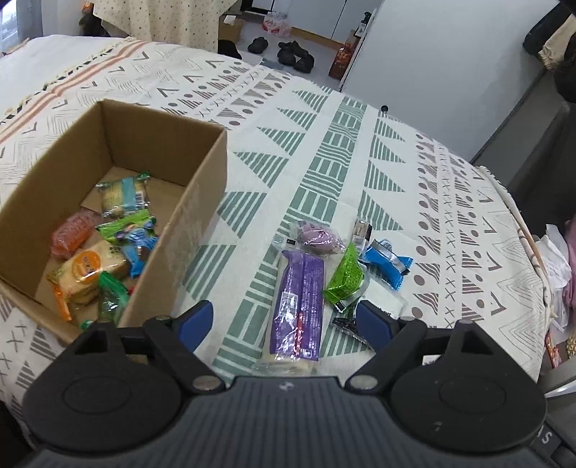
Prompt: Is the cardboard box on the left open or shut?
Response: Open

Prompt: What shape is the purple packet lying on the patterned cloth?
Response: It is a long rectangle.

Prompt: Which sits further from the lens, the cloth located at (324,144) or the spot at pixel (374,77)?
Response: The spot at pixel (374,77)

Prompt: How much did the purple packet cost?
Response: The photo can't show its price.

